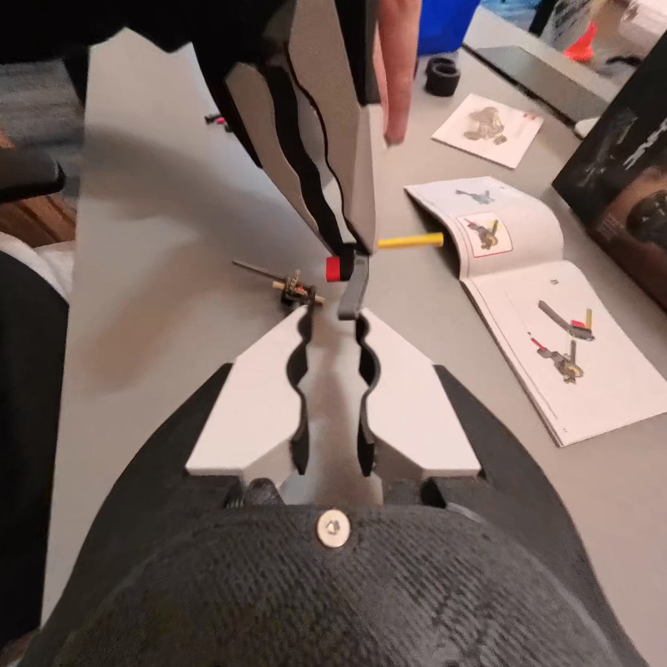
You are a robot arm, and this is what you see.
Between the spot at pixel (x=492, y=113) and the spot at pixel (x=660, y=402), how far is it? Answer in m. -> 0.380
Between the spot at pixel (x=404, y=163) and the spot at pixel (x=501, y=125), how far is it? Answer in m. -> 0.160
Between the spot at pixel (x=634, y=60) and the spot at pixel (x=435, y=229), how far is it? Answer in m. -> 2.401
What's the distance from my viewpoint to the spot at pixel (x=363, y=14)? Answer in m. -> 0.095
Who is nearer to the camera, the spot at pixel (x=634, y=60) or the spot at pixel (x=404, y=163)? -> spot at pixel (x=404, y=163)
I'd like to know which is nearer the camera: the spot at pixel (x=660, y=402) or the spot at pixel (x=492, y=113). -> spot at pixel (x=660, y=402)
